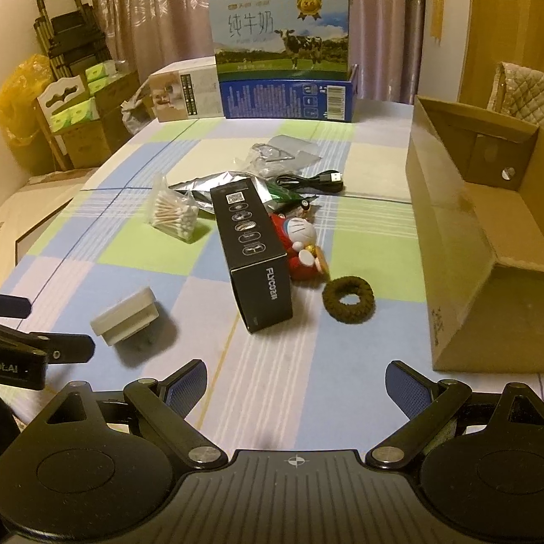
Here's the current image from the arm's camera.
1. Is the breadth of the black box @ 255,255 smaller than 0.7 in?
no
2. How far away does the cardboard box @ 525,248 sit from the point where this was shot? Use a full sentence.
Measured from the camera, the cardboard box @ 525,248 is 13.0 in away.
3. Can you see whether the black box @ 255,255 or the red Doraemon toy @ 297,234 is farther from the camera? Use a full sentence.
From the camera's viewpoint, the farther of the black box @ 255,255 and the red Doraemon toy @ 297,234 is the red Doraemon toy.
